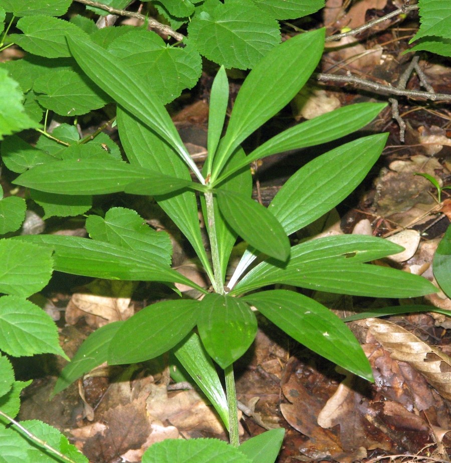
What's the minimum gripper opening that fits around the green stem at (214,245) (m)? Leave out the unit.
0.005
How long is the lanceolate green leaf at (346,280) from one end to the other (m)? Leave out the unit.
0.124
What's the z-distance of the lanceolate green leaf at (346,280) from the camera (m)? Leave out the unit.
0.468
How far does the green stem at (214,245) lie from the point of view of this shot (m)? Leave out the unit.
0.510
